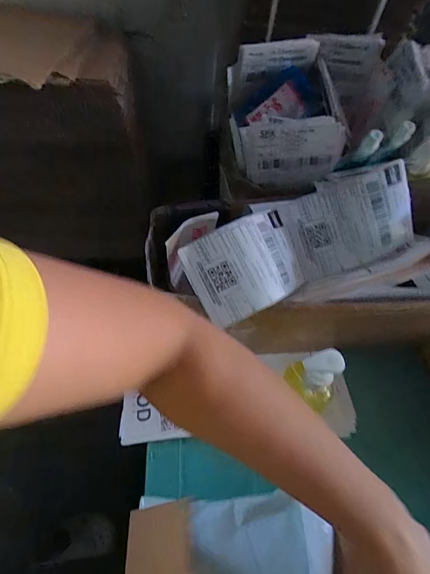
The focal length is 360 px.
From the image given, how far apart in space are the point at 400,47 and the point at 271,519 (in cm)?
60.1

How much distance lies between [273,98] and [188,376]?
42.0 centimetres

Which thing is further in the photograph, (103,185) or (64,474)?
(64,474)

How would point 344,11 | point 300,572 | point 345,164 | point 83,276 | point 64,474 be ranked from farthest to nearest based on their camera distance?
1. point 64,474
2. point 344,11
3. point 345,164
4. point 300,572
5. point 83,276

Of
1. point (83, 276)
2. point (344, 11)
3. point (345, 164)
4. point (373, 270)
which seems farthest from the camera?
point (344, 11)

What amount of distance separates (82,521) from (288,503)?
814 mm

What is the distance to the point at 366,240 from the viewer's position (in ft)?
1.408

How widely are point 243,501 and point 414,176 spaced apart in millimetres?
437

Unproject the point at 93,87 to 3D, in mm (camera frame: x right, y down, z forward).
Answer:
(-162, -265, 478)

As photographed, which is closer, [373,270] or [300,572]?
[300,572]

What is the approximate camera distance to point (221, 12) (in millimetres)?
752

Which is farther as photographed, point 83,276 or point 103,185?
point 103,185

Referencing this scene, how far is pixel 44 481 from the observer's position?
103.8 centimetres

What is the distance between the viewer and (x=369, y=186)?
1.349ft

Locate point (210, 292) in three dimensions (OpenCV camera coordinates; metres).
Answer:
(-0.005, 0.006, 0.393)

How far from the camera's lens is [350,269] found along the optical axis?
435 mm

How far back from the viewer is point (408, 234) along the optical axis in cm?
44.0

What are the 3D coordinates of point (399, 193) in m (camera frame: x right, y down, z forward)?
(0.219, -0.110, 0.424)

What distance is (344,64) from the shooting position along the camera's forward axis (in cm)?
50.4

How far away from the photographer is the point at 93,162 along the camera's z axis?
1.921 ft

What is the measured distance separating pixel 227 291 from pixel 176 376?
16.8 centimetres

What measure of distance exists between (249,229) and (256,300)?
0.082 meters

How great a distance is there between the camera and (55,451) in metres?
1.074
